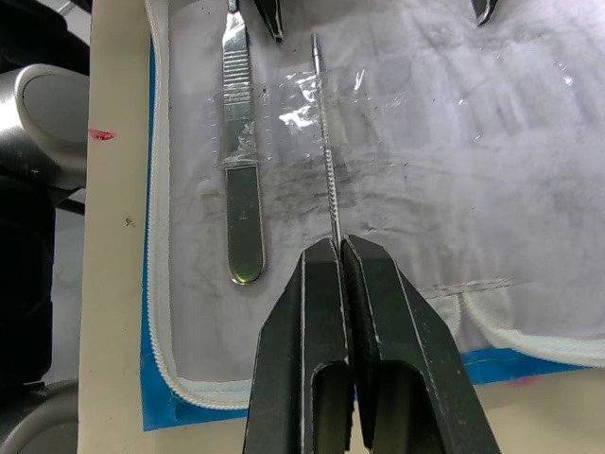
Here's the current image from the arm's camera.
Along the viewing direction, how far away is the thin probe seen at (x=325, y=150) in centimetres?
Answer:
12.1
How far do you reckon the spot at (x=369, y=206) is from the thin probe seen at (x=325, y=150) in centimetres?
Answer:
2.3
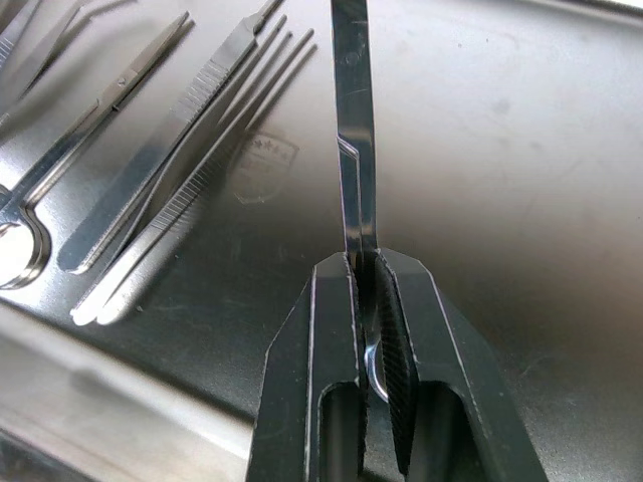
Along the viewing direction, how far away is the flat metal instrument seen at (x=350, y=121) in centimetres?
Answer:
9.7
How far do you reckon the flat metal instrument seen at (x=350, y=121) is from the spot at (x=433, y=169) in centimetres?
Answer:
5.1
